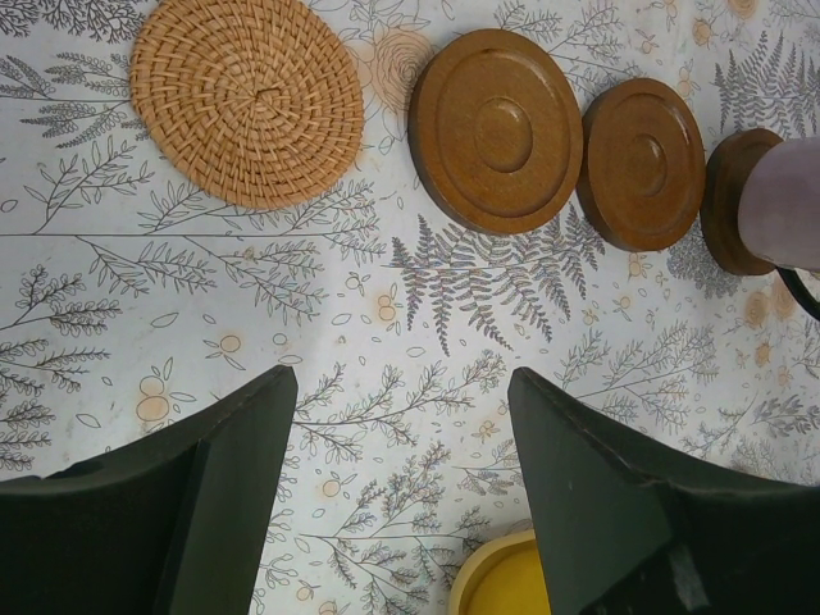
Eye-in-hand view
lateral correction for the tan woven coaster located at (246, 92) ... Left.
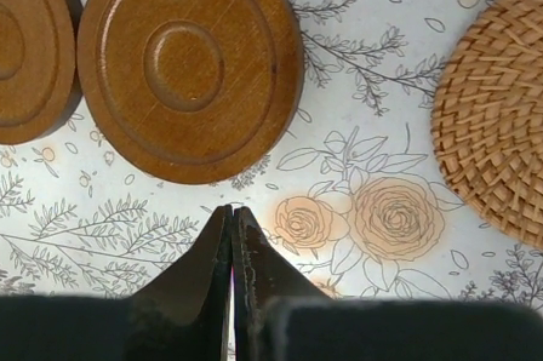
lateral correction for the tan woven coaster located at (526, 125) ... Right.
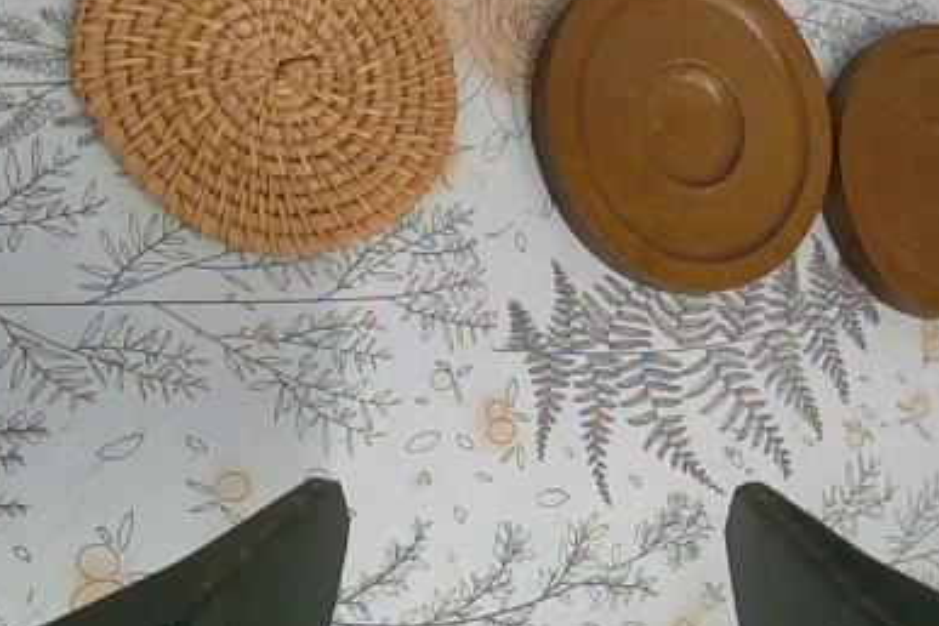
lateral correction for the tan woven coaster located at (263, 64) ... Left.
